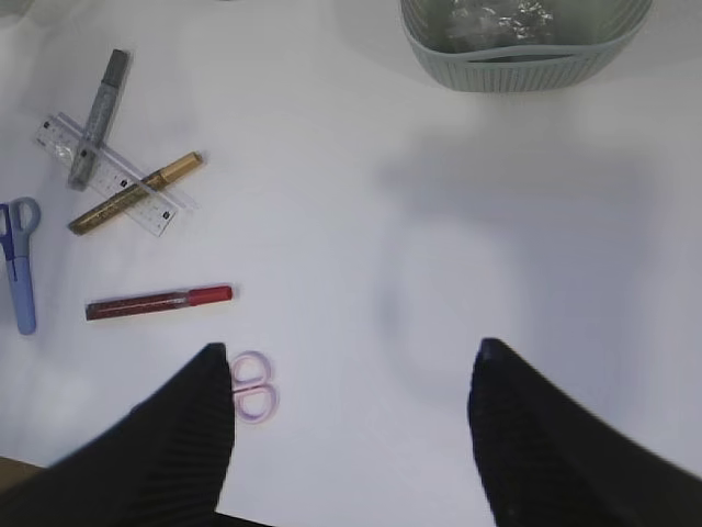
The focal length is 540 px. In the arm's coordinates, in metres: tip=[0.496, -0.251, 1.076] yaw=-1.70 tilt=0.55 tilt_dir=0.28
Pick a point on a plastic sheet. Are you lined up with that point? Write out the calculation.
Plastic sheet: pixel (494, 20)
Going straight down, the gripper lands at: (432, 303)
Offset right in the image ≈ 0.050 m
Offset up in the image ≈ 0.207 m
Image right, in the arm's axes = (cos(yaw), sin(yaw)) = (cos(-1.70), sin(-1.70)) = (-0.129, -0.992)
Image up, in the arm's axes = (-sin(yaw), cos(yaw)) = (0.992, -0.129)
Move = offset right * image right + offset up * image up = 0.050 * (-0.129, -0.992) + 0.207 * (0.992, -0.129) = (0.199, -0.076) m
New position = tip + move = (0.496, -0.251) + (0.199, -0.076) = (0.695, -0.327) m
Length of the move = sqrt(0.199^2 + (-0.076)^2) = 0.213 m
Lined up (within 0.02 m)? 0.213 >= 0.02, so no
